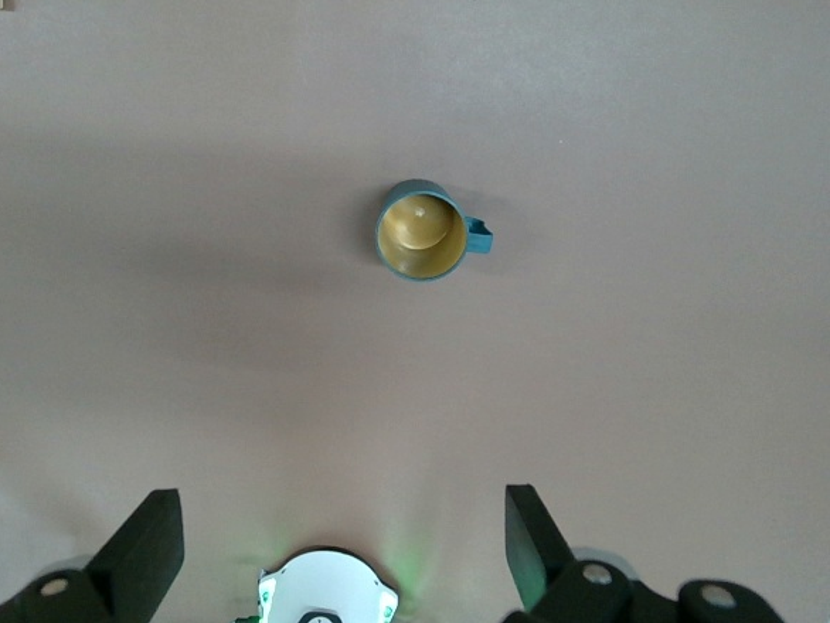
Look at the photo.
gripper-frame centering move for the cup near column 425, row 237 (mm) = right 61, then up 74
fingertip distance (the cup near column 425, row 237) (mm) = 423
